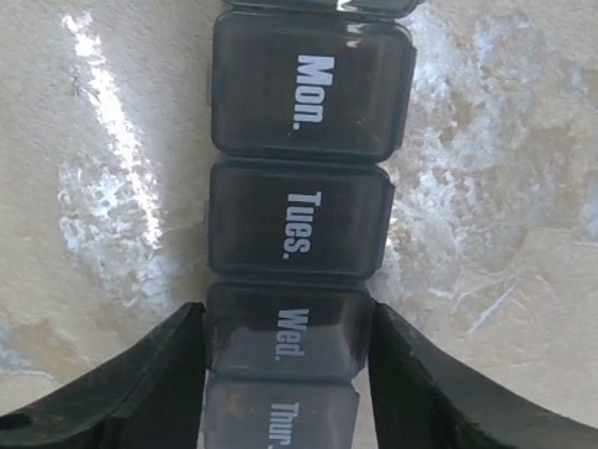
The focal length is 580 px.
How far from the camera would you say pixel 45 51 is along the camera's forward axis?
0.425ft

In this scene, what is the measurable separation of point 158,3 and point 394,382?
0.312 feet

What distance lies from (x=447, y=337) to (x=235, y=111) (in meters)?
0.094

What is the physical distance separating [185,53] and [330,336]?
7.4 cm

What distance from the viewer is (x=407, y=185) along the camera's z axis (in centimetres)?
14.7

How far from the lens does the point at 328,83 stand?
0.372 feet

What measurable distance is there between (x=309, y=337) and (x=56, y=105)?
0.266 feet

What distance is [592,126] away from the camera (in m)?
0.144

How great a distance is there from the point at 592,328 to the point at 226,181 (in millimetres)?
119

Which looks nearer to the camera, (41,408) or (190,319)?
(41,408)

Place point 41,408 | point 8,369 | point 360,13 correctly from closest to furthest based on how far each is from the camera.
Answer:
point 41,408 → point 360,13 → point 8,369

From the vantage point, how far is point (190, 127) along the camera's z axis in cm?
13.8

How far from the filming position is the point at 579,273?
16.1cm

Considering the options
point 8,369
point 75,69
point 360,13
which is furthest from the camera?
point 8,369

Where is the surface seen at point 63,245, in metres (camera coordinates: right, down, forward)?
(-0.062, 0.006, 0.149)

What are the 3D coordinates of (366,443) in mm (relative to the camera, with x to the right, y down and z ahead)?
(22, 71, 182)

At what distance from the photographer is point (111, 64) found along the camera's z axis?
0.132 metres

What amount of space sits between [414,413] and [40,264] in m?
0.106

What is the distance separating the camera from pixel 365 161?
0.122m

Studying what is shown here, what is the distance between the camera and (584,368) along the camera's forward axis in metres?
0.174

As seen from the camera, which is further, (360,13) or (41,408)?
(360,13)

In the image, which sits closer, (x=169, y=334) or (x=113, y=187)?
(x=169, y=334)

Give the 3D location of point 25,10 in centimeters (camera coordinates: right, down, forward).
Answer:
(-6.0, -4.7, 12.6)
